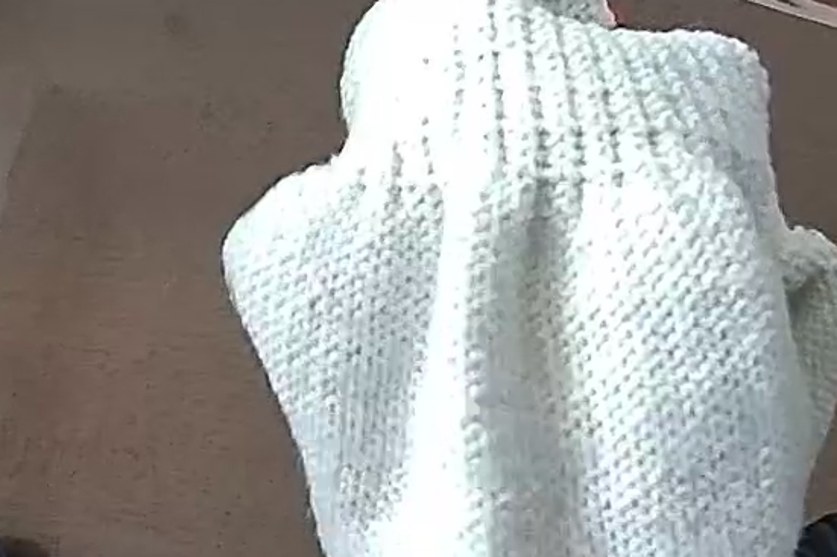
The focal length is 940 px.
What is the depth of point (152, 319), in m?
0.13
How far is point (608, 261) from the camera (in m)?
0.08
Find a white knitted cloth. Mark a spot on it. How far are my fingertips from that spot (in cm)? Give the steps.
Where the fingertips would meet: at (385, 498), depth ≈ 13.1 cm
White knitted cloth: at (552, 401), depth ≈ 8.1 cm
Forward = object depth - fingertip depth = 8.1 - 13.1 = -5.0 cm
Right of the fingertips ≈ 1.5 cm
Down from the fingertips ≈ -2.2 cm
Total distance = √(forward² + right² + down²) = √((-5.0)² + 1.5² + (-2.2)²) = 5.7 cm
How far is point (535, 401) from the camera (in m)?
0.08
